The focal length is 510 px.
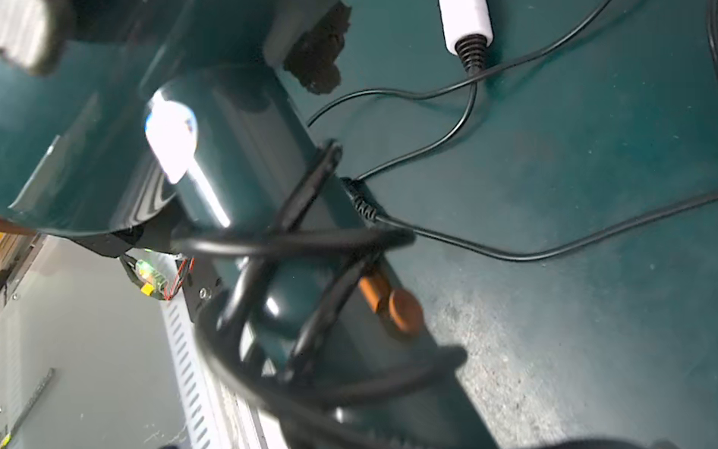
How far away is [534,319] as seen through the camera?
0.31m

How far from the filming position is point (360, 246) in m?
0.10

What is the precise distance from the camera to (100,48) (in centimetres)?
11.2

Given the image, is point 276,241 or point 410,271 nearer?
point 276,241

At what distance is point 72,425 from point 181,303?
0.24 metres

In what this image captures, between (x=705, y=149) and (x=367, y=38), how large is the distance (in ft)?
1.00

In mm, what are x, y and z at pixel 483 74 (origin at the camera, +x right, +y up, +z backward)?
(93, 104, -364)

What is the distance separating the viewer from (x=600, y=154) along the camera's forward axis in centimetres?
30.4

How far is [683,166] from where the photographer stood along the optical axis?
0.27 m

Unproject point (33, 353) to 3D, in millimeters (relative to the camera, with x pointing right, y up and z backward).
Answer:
(-475, -173, -820)

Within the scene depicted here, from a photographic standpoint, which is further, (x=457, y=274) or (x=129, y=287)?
(x=129, y=287)

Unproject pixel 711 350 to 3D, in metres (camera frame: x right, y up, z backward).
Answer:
(0.179, -0.059, -0.248)

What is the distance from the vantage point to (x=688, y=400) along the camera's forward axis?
0.25 m

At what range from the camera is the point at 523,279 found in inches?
12.73

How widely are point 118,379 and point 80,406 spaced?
3.55 inches

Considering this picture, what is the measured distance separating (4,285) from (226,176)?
1.07 metres

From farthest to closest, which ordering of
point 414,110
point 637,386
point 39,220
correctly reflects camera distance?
point 414,110 → point 637,386 → point 39,220

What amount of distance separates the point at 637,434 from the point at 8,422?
87.4cm

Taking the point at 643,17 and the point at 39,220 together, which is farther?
the point at 643,17

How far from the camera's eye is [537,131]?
1.102 feet

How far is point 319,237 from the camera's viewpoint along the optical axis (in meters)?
0.10

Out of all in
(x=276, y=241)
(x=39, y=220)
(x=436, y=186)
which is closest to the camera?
(x=276, y=241)

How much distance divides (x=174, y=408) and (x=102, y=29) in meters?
0.50
